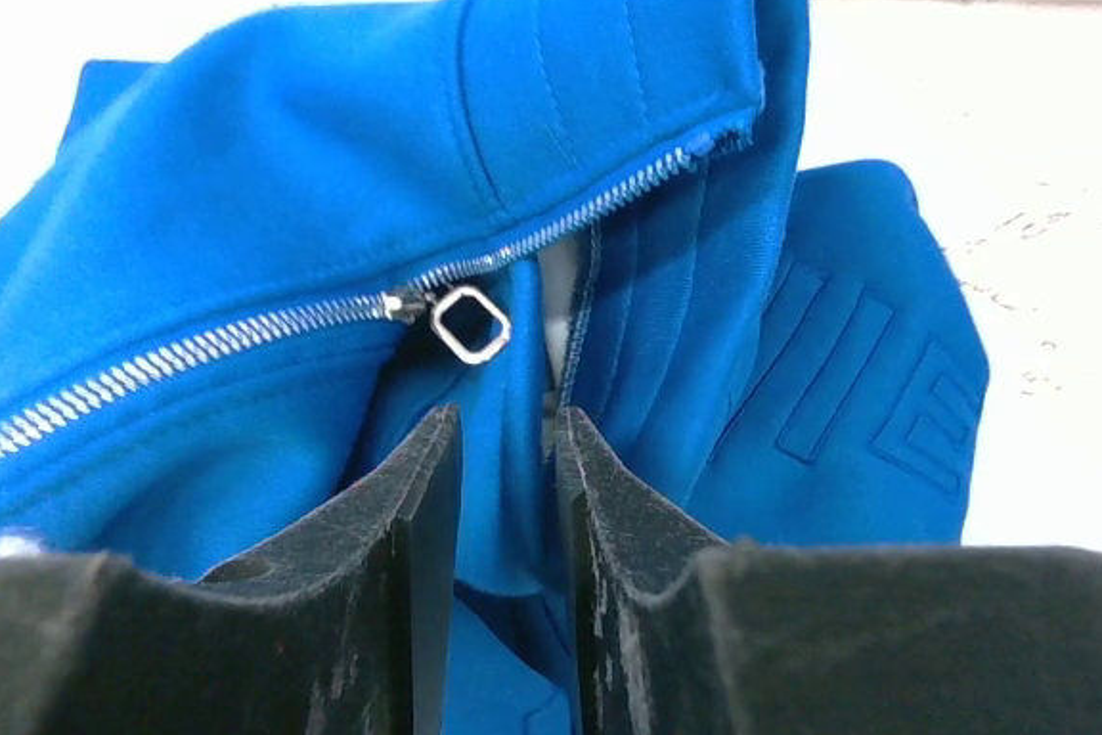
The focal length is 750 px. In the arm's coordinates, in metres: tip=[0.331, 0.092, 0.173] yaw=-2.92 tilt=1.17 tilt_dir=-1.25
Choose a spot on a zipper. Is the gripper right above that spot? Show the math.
Zipper: at (400, 305)
Where the gripper would land: (542, 447)
Error right in the picture: about -0.032 m
Error up in the picture: about 0.035 m
Picture right, in the arm's axes = (cos(yaw), sin(yaw)) = (cos(-2.92), sin(-2.92)) = (-0.976, -0.220)
Picture up, in the arm's axes = (-sin(yaw), cos(yaw)) = (0.220, -0.976)
Move = error right * picture right + error up * picture up = -0.032 * (-0.976, -0.220) + 0.035 * (0.220, -0.976) = (0.039, -0.027) m
Target = tip + move = (0.331, 0.092) + (0.039, -0.027) = (0.370, 0.065) m
Length of the move = sqrt(0.039^2 + (-0.027)^2) = 0.047 m
Lined up (within 0.02 m)? 0.047 >= 0.02, so no
